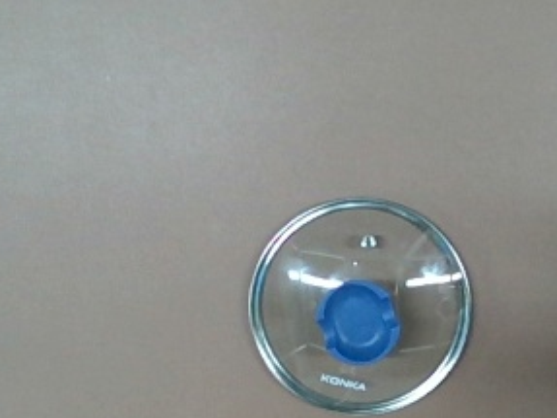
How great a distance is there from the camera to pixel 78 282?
0.609 meters

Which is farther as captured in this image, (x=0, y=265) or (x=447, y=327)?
(x=0, y=265)

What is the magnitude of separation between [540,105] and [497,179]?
0.062m

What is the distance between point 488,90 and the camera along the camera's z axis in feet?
1.847

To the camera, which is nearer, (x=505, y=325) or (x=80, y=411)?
(x=505, y=325)

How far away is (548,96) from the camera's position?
0.558 metres

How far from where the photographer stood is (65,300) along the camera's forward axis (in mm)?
612

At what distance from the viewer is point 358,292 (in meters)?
0.532

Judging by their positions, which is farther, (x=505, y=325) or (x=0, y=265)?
(x=0, y=265)

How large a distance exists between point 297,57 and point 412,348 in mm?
238

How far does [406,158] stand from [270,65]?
0.401ft

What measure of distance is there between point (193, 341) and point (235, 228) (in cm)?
9.7

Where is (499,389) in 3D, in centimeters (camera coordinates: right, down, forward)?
(17.7, 14.3, 57.5)

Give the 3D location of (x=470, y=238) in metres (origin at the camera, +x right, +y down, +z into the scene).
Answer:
(0.148, 0.022, 0.571)

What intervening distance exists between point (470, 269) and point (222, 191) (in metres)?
0.201

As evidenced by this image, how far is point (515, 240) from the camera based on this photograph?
0.567m

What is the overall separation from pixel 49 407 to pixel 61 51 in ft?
0.918

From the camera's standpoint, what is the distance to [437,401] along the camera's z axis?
58.2 centimetres

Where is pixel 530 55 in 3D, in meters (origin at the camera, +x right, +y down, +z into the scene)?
(0.186, -0.112, 0.557)

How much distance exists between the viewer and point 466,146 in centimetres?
56.7

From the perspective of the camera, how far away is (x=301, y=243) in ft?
1.924
